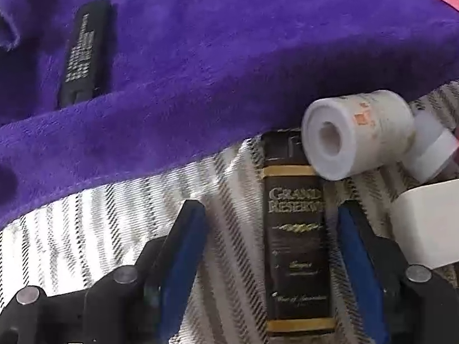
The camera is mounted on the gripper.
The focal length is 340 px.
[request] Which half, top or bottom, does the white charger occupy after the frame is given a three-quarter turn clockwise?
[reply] Top.
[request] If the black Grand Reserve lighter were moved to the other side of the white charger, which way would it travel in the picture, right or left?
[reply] Right.
